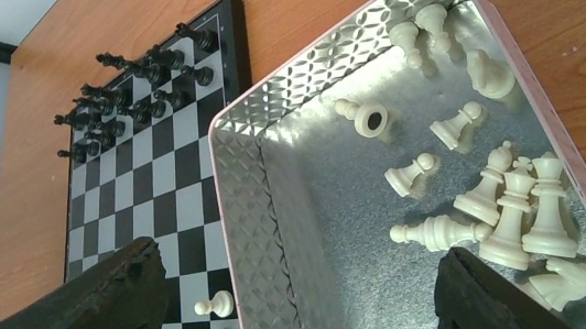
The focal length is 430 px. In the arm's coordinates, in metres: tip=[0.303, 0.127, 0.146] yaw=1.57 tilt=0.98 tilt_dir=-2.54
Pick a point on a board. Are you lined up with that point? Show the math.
Board: pixel (148, 185)
Spot straight below the gripper: (484, 247)
Offset right in the picture ≈ -0.270 m
Offset up in the picture ≈ 0.045 m
Picture right, in the arm's axes = (cos(yaw), sin(yaw)) = (cos(1.57), sin(1.57)) = (0.001, 1.000)
Picture up, in the arm's axes = (-sin(yaw), cos(yaw)) = (-1.000, 0.001)
Move = offset right × picture right + offset up × picture up = -0.270 × (0.001, 1.000) + 0.045 × (-1.000, 0.001) = (-0.045, -0.270) m
New position = tip + move = (0.303, 0.127) + (-0.045, -0.270) = (0.258, -0.143) m
Distance to move = √((-0.045)² + (-0.270)²) = 0.274 m
Lined up (within 0.02 m)? 0.274 ≥ 0.02, so no
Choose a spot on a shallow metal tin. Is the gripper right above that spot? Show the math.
Shallow metal tin: pixel (336, 298)
Spot straight below the gripper: (484, 247)
Offset right in the picture ≈ -0.089 m
Offset up in the picture ≈ -0.029 m
Picture right, in the arm's axes = (cos(yaw), sin(yaw)) = (cos(1.57), sin(1.57)) = (0.001, 1.000)
Picture up, in the arm's axes = (-sin(yaw), cos(yaw)) = (-1.000, 0.001)
Move = offset right × picture right + offset up × picture up = -0.089 × (0.001, 1.000) + (-0.029) × (-1.000, 0.001) = (0.029, -0.089) m
New position = tip + move = (0.303, 0.127) + (0.029, -0.089) = (0.332, 0.038) m
Distance to move = √(0.029² + (-0.089)²) = 0.094 m
Lined up (within 0.02 m)? 0.094 ≥ 0.02, so no
